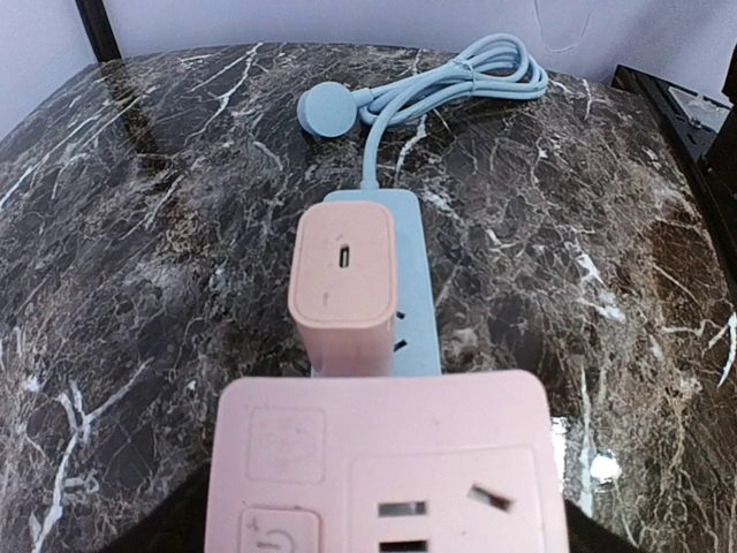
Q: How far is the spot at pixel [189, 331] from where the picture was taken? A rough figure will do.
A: Roughly 0.17 meters.
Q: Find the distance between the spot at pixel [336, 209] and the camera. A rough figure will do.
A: Roughly 0.11 meters.
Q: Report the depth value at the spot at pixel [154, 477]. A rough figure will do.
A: Roughly 0.13 meters.
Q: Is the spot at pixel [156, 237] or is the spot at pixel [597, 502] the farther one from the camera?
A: The spot at pixel [156, 237].
